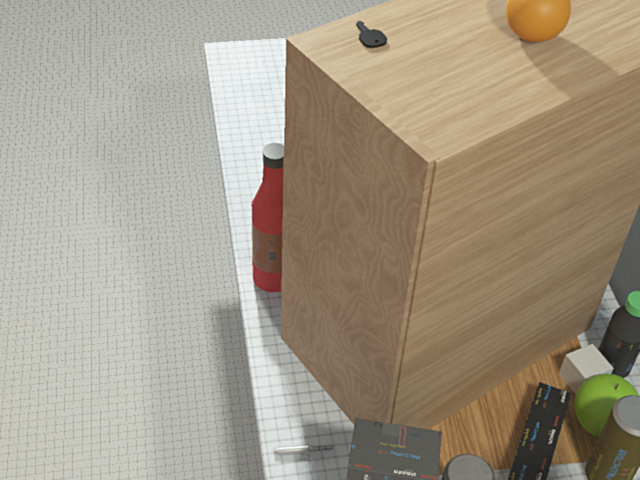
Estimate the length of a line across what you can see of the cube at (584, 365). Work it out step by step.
Real span ≈ 5.7 cm
Edge pixels: (563, 378), (602, 356)
Span in the image = sqrt((602 - 563)^2 + (378 - 356)^2) = 45 px
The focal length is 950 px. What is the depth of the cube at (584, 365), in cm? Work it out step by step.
Depth = focal length * real span / span in the image = 950 * 5.7 / 45 = 120.3 cm
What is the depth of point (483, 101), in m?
0.856
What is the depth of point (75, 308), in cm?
220.9
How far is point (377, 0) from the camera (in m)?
3.173
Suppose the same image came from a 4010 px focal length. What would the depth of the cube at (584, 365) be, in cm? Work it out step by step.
Depth = focal length * real span / span in the image = 4010 * 5.7 / 45 = 507.9 cm
